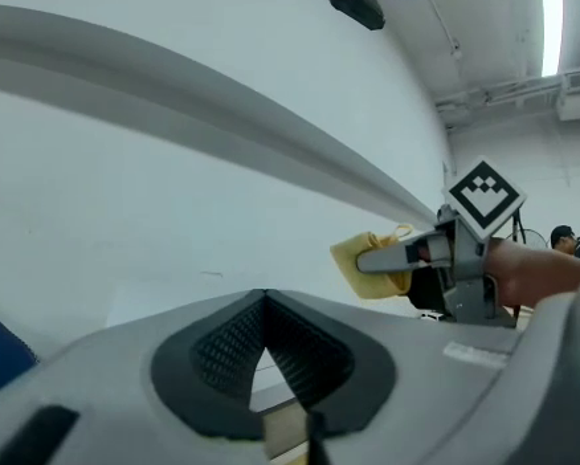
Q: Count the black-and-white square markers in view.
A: There is one black-and-white square marker.
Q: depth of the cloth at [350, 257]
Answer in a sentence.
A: In camera coordinates, the cloth at [350, 257] has a depth of 10.5 inches.
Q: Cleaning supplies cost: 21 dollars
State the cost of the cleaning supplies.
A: The cleaning supplies cost 21 dollars.
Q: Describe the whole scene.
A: A wrist-level view looks out over a grey gripper with dark textured fingers in the foreground. On the right, an arm extends with another gripper device that carries a patterned marker and holds a yellow cloth. Behind them are a large white wall, a ceiling with a bright strip light, and part of a person in a dark cap at the far right.
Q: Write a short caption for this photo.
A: Gripper holding a yellow cloth
